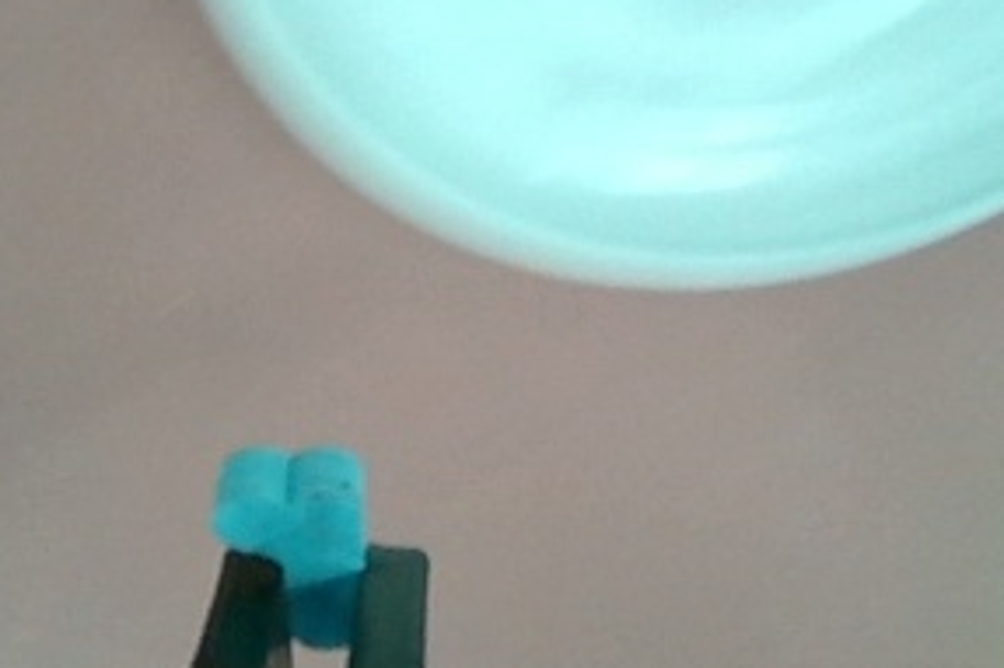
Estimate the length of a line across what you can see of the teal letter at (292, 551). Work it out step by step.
True size ~ 2.0 cm
Edges: (292, 452), (292, 634)
Size in pixels = 634 - 452 = 182 px
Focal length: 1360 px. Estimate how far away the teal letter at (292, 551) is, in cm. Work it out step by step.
Distance from the camera = focal length * true size / size in pixels = 1360 * 2.0 / 182 = 14.9 cm
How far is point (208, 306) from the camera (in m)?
0.303
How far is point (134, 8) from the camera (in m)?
0.256
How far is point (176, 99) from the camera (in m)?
0.269
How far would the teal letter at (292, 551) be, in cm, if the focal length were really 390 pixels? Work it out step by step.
Distance from the camera = focal length * true size / size in pixels = 390 * 2.0 / 182 = 4.3 cm
